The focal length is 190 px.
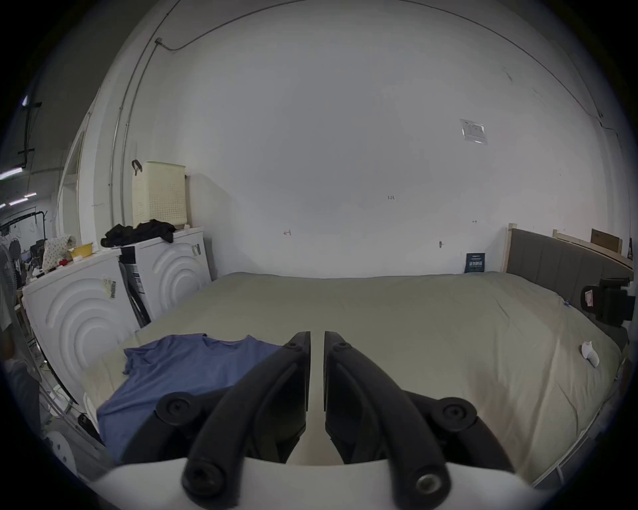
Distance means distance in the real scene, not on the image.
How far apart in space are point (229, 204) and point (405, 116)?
1.316 m

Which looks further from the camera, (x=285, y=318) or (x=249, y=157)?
(x=249, y=157)

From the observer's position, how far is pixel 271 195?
1143mm

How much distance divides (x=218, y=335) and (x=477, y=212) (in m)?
1.564

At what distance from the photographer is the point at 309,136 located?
3.337 feet

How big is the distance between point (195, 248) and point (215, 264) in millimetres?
295

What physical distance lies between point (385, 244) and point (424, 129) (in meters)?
0.794

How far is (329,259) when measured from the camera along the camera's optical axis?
3.858 ft

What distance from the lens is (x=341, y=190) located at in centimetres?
107.2

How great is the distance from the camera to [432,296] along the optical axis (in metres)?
0.761

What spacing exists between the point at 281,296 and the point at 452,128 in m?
1.473

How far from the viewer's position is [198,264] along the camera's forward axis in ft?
3.571

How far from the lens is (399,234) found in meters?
1.075

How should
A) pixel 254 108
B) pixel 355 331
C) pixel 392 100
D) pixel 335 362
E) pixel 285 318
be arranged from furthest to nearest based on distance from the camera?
1. pixel 254 108
2. pixel 392 100
3. pixel 285 318
4. pixel 355 331
5. pixel 335 362

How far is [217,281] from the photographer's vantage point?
1065mm

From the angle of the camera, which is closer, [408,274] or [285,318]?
[285,318]

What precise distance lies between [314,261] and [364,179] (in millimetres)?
590

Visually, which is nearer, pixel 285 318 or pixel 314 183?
pixel 285 318

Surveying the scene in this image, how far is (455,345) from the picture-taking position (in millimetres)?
440

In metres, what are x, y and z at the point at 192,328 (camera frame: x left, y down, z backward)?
(0.490, 0.281, -0.587)

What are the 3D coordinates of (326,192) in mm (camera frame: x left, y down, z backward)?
(-42, -383, -1088)

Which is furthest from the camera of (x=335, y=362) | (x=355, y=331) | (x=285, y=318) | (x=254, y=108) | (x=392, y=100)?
(x=254, y=108)

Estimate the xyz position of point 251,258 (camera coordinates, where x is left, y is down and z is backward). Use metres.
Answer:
(0.480, 0.021, -1.270)
